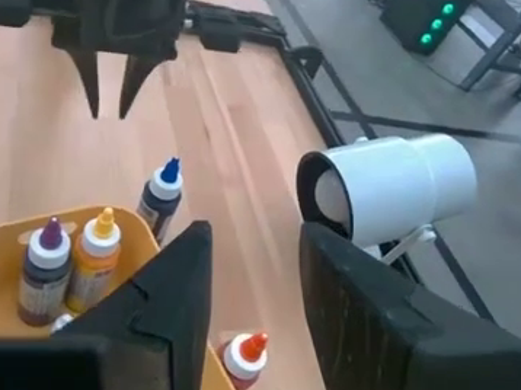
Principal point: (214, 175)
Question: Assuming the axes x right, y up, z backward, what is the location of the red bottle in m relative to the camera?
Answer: 0.020, -0.126, -0.327

